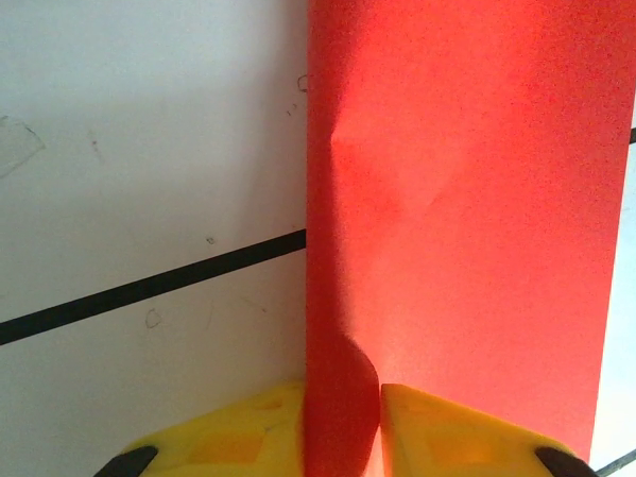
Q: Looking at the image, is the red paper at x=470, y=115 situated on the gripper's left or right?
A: right
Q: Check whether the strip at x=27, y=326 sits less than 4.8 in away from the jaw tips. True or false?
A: true
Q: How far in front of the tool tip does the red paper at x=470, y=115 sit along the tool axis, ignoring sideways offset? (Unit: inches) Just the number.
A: 1.1
